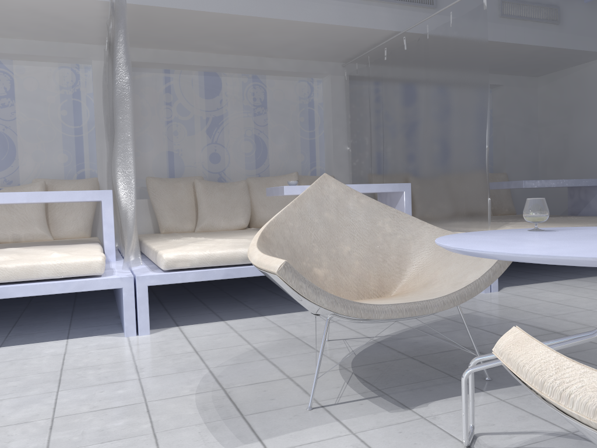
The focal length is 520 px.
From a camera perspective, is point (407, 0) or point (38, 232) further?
point (407, 0)

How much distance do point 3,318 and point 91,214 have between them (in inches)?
51.2

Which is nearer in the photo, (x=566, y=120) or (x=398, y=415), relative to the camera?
(x=398, y=415)

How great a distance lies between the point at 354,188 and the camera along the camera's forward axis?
3882 millimetres

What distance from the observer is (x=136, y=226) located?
265 centimetres

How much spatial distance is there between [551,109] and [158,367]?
18.2 feet

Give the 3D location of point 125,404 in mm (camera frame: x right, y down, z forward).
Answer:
(-563, 586, 1680)

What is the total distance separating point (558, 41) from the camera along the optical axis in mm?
4887

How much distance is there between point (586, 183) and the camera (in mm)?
4772

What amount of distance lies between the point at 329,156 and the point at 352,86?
2.37ft

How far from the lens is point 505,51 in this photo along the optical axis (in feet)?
16.2

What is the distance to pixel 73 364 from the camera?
2.13 m

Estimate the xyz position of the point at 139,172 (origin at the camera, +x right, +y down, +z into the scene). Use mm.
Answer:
(-1435, -466, 4668)

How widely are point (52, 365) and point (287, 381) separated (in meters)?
1.01

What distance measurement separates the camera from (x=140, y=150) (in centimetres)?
467

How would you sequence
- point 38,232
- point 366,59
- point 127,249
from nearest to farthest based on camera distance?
point 127,249
point 38,232
point 366,59

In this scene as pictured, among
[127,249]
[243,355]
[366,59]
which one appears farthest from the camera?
[366,59]

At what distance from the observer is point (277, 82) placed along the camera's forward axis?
5.13 m

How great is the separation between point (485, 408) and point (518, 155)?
5091 mm

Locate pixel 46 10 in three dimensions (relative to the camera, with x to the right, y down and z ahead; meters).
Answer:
(-1.72, -1.46, 3.54)

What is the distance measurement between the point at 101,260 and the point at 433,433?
5.85ft

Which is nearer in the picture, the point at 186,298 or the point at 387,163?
the point at 186,298

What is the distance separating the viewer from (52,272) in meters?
2.44
